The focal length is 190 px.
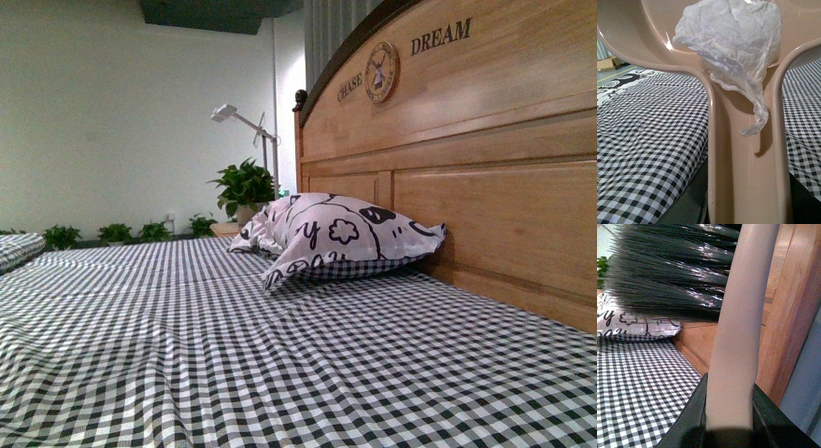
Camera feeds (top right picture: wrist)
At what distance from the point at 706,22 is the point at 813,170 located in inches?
17.09

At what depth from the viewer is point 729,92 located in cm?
9.2

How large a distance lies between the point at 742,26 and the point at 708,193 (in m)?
0.08

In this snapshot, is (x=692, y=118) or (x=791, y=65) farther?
(x=692, y=118)

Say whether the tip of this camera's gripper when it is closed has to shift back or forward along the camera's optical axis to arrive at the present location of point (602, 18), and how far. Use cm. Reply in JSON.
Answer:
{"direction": "forward", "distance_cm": 5.8}

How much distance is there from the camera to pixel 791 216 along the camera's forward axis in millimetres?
64

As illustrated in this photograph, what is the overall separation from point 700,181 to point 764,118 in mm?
37

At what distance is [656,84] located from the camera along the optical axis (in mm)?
987

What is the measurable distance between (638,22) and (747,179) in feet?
0.59

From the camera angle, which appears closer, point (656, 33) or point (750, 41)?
point (750, 41)

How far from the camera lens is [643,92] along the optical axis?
0.87 meters

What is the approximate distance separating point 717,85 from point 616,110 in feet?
2.41

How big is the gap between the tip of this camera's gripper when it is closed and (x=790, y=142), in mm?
475

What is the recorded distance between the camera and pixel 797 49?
2.88 inches

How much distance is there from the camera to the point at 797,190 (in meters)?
0.07

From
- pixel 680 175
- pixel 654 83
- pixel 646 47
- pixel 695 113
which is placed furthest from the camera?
pixel 654 83

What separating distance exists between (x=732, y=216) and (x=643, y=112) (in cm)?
64.8

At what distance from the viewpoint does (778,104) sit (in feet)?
0.23

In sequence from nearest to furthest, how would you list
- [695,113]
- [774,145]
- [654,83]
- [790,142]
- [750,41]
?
1. [774,145]
2. [750,41]
3. [790,142]
4. [695,113]
5. [654,83]

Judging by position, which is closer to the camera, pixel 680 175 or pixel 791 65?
pixel 791 65

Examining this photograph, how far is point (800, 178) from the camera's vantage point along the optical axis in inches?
15.65

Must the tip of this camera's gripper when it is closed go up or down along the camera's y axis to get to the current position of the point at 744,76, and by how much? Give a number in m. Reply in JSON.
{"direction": "up", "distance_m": 0.040}

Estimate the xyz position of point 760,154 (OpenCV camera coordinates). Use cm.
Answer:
(2.3, 1.9, 8.2)

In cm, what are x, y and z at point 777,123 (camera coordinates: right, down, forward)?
(2.7, 0.4, 7.1)

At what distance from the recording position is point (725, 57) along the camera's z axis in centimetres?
9.1

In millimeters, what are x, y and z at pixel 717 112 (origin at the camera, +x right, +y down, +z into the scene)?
(4, 0, 82)

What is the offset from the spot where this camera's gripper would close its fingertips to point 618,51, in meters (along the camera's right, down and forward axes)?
(-0.080, -0.066, 0.036)
